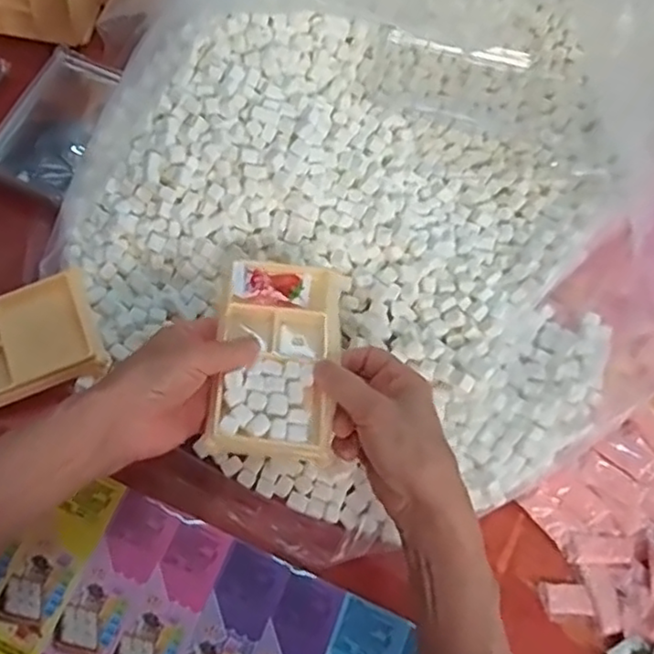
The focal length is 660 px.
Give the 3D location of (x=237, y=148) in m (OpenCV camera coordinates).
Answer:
(-0.070, -0.136, 0.492)

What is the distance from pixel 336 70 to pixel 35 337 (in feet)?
1.12

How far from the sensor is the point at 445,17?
0.61 metres

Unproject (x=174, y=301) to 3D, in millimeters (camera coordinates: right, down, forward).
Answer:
(-117, -19, 484)

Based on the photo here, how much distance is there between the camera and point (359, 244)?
0.53m

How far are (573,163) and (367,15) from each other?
8.69 inches

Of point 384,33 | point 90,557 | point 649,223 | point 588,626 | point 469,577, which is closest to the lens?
point 469,577

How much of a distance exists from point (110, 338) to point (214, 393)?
101 mm

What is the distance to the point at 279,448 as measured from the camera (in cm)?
41.3

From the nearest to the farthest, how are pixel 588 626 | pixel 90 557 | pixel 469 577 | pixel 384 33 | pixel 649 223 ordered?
pixel 469 577 < pixel 90 557 < pixel 588 626 < pixel 649 223 < pixel 384 33

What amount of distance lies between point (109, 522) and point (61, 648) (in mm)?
79

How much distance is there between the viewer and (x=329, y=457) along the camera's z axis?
16.20 inches

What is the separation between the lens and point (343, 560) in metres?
0.46

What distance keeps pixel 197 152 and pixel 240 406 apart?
0.21 meters

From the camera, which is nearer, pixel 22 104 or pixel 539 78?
pixel 22 104

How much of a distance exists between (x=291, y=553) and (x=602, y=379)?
0.881 feet

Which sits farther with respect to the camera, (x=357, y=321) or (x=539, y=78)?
(x=539, y=78)

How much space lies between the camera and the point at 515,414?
50.8 cm

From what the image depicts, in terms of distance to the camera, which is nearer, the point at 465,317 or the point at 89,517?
the point at 89,517

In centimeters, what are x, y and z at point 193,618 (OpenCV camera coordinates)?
(-8.9, 18.8, 42.4)

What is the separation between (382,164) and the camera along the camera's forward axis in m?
0.56

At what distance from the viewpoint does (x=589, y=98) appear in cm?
62.6

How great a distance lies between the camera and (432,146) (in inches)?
23.29
